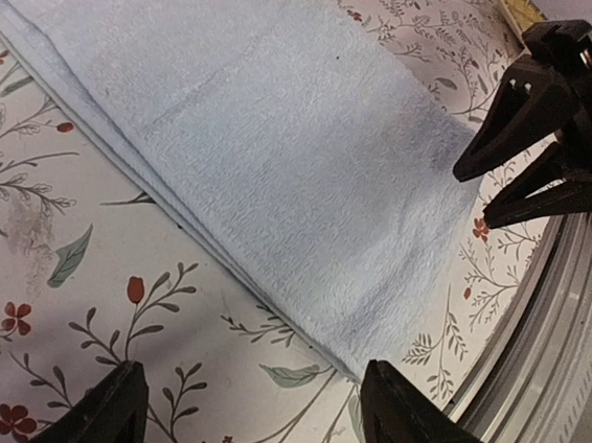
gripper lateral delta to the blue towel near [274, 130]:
Right: 0.01 metres
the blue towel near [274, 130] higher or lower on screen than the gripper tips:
Higher
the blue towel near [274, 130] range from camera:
0.17 metres
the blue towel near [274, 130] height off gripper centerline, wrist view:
Up: 0.04 metres
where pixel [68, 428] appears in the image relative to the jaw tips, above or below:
Below
